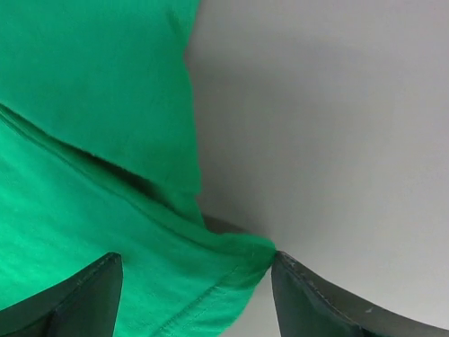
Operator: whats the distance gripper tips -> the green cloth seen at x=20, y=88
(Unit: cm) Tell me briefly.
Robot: The distance separating the green cloth seen at x=20, y=88 from the fingertips is 9.3 cm.
